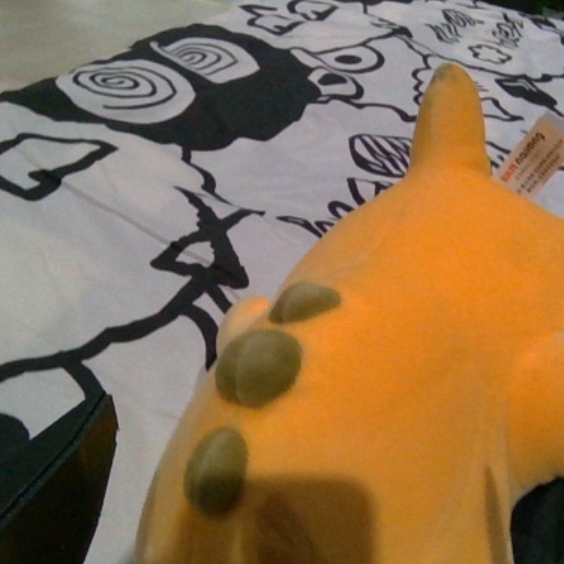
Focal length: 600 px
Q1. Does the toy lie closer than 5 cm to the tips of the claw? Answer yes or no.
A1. no

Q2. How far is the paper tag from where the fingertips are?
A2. 19.9 cm

